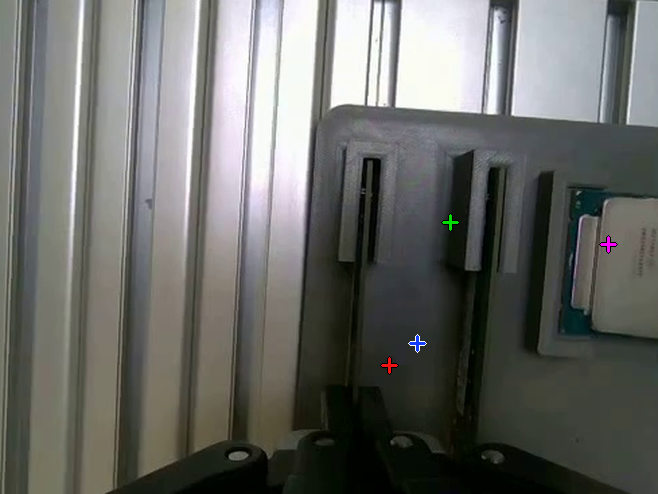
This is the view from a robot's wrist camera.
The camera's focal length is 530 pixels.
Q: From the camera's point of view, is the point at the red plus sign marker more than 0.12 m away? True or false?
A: true
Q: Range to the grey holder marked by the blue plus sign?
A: 0.175 m
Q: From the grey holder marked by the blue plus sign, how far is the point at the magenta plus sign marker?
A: 0.065 m
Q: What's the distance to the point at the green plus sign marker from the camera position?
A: 0.172 m
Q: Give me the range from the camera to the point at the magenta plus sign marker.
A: 0.161 m
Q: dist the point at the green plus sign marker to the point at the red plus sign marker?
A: 0.050 m
